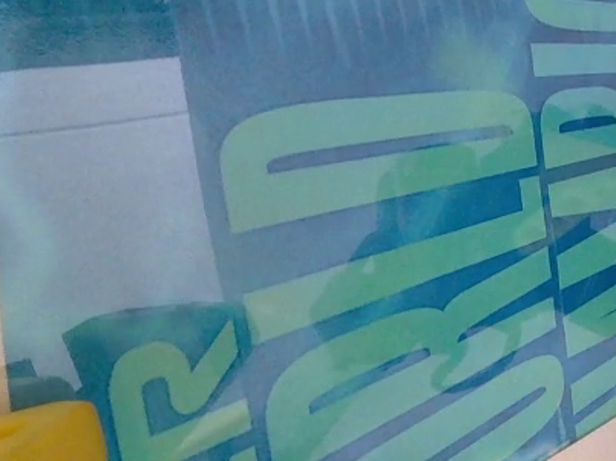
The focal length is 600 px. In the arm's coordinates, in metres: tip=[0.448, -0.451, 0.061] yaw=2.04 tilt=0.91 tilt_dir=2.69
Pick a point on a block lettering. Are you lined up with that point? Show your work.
Block lettering: at (403, 267)
Going straight down, the gripper lands at: (268, 386)
Error right in the image ~ 0.037 m
Error up in the image ~ 0.023 m
Image right, in the arm's axes = (cos(yaw), sin(yaw)) = (cos(2.04), sin(2.04)) = (-0.452, 0.892)
Image up, in the arm's axes = (-sin(yaw), cos(yaw)) = (-0.892, -0.452)
Move = error right * image right + error up * image up = 0.037 * (-0.452, 0.892) + 0.023 * (-0.892, -0.452) = (-0.037, 0.023) m
Goal = tip + move = (0.448, -0.451) + (-0.037, 0.023) = (0.411, -0.428) m
Length of the move = sqrt((-0.037)**2 + 0.023**2) = 0.044 m
Lined up (within 0.02 m)? 0.044 >= 0.02, so no
